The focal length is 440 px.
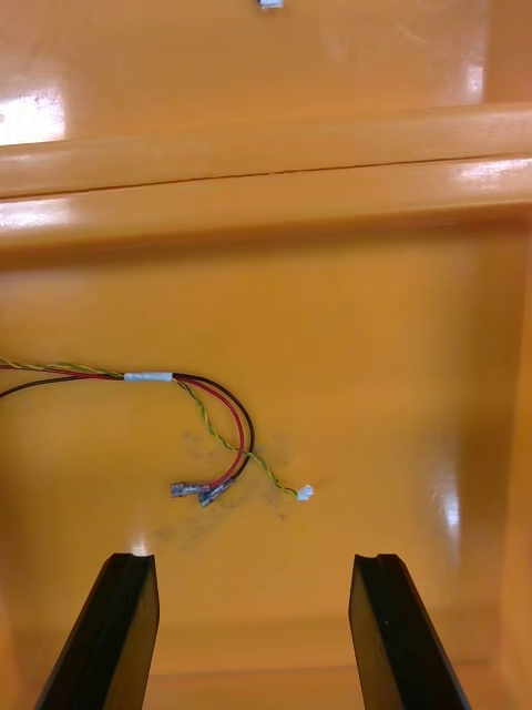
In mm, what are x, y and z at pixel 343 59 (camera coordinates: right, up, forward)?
(37, 127, 187)

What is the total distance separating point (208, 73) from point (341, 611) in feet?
0.973

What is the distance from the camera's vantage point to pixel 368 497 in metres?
0.242

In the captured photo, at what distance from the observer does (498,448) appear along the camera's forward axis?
23.5 centimetres

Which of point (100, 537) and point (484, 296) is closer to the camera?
point (484, 296)

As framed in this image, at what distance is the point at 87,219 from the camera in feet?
0.469

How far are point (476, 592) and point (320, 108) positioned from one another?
281 mm

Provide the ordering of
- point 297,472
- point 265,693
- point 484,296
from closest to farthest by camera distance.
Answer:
point 484,296, point 297,472, point 265,693

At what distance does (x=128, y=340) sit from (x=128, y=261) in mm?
39

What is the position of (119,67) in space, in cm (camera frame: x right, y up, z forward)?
(-6.0, 12.5, 18.8)

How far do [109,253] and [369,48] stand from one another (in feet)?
0.481

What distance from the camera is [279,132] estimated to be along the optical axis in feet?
0.448

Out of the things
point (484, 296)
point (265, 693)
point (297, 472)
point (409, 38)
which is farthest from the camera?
point (265, 693)

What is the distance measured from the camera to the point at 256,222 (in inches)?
5.68

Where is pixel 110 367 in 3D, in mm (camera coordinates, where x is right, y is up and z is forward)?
(-74, -7, 223)

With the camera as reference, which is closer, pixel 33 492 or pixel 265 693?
pixel 33 492

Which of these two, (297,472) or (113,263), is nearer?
(113,263)

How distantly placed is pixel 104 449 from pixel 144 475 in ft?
0.084

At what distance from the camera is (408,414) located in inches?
9.05

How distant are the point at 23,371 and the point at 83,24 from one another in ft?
0.525

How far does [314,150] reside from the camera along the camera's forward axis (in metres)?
0.138

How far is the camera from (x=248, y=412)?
0.229 meters

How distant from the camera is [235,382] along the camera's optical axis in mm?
225
